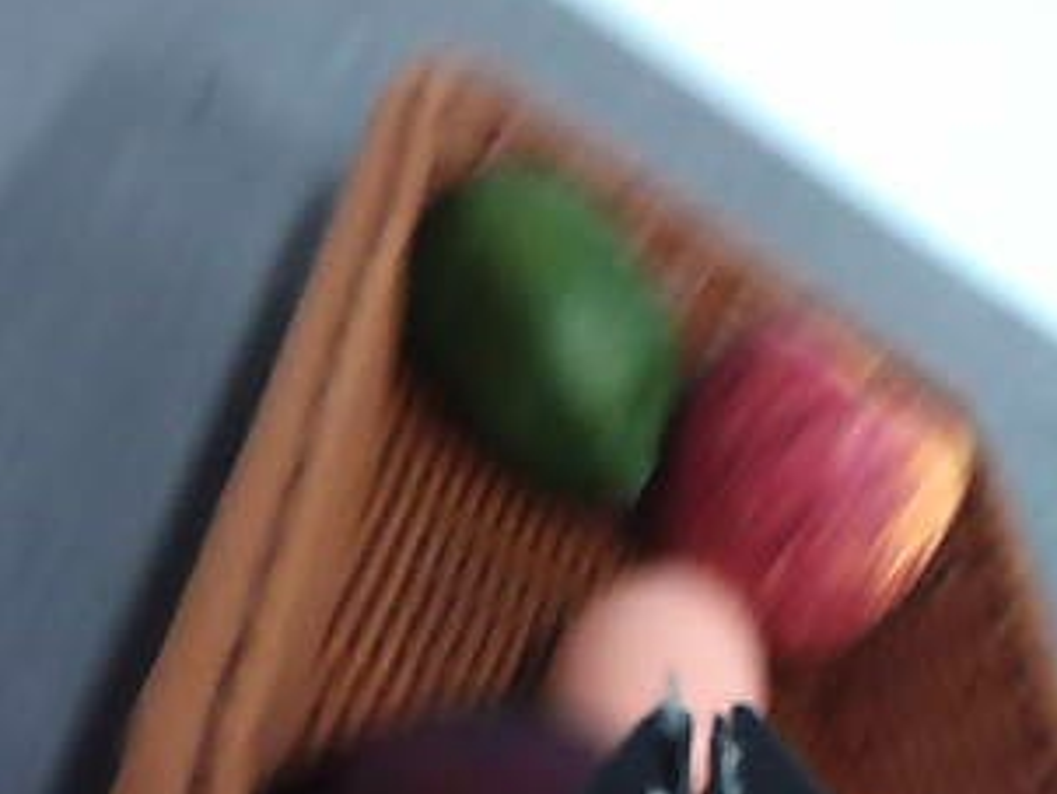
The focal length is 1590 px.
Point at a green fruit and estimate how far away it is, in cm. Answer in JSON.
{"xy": [547, 337], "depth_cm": 35.7}
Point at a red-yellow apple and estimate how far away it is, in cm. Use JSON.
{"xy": [810, 494], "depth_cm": 35.7}
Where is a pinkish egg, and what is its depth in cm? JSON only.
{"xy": [659, 645], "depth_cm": 30.3}
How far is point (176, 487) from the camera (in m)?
0.323
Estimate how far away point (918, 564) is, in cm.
37.5
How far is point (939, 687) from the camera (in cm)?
38.0
